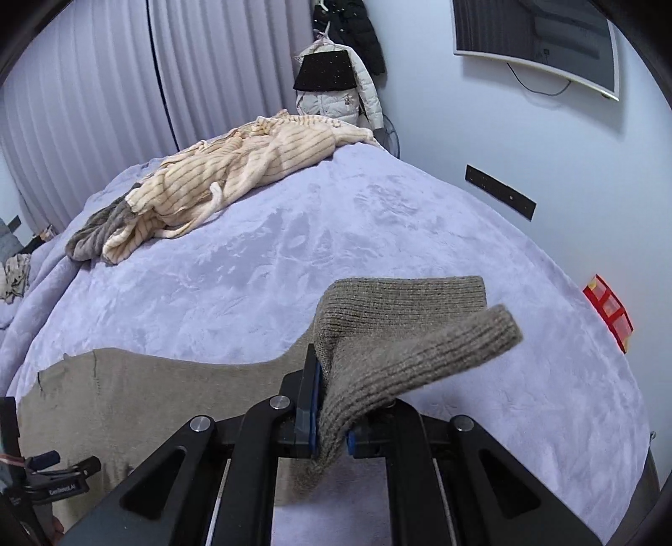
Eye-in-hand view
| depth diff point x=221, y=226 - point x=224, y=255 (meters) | 0.056 |
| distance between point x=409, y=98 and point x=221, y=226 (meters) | 1.357 |
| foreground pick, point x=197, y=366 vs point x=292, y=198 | point x=197, y=366 |
